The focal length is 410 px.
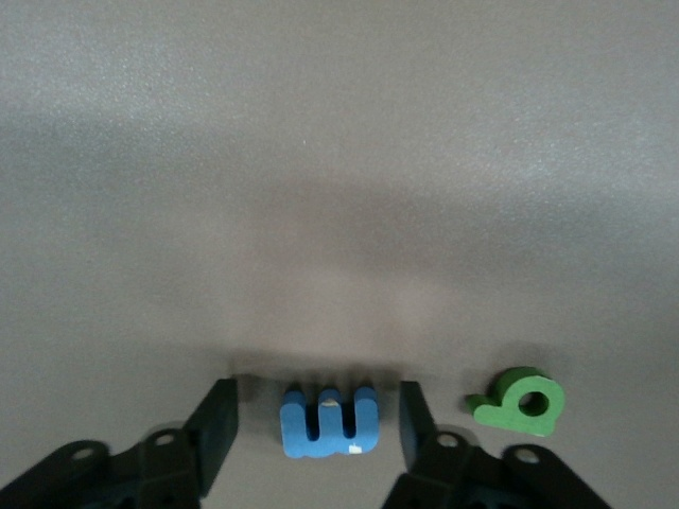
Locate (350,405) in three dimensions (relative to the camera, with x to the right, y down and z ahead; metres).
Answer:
(0.003, 0.056, 0.158)

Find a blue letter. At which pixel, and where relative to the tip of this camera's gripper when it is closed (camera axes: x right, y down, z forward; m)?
[330,421], offset (0.006, -0.003, -0.016)

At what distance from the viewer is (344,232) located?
14.2 centimetres

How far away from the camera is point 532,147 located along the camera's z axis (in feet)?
0.450

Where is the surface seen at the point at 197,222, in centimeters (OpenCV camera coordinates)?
(-4.9, -1.3, 14.0)

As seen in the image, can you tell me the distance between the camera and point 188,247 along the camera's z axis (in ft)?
0.466

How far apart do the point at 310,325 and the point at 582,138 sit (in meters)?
0.113

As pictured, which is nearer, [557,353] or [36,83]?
[36,83]

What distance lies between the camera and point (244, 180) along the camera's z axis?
0.137m

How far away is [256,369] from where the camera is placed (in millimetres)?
153

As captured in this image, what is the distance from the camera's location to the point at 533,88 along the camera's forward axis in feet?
0.435

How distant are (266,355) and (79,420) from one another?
0.255 ft

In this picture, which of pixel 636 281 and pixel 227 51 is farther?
pixel 636 281

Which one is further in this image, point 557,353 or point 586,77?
point 557,353

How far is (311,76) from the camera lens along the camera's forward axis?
0.428 feet

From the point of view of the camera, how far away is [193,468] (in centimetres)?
9.5

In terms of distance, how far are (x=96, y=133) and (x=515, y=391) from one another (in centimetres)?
17.1

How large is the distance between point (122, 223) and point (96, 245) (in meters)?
0.013
